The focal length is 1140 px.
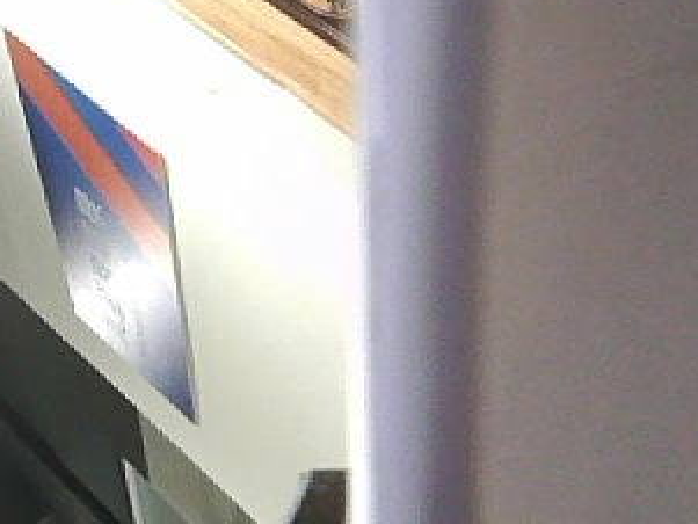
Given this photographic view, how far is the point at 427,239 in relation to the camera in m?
0.069

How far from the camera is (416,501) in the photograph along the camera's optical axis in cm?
10.5

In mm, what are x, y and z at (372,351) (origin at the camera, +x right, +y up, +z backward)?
(1, -6, -72)

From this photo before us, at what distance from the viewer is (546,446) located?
24.2cm

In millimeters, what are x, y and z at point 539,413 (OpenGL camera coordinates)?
(40, -32, -241)

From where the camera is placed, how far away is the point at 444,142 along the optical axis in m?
0.067

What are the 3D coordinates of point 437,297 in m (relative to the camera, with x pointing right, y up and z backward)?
(0.005, -0.002, -0.070)

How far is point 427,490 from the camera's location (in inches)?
4.26

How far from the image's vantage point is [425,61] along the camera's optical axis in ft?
0.218

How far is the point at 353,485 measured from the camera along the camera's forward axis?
110mm

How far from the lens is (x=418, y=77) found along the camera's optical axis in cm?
6.6

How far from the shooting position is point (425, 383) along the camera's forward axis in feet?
0.234
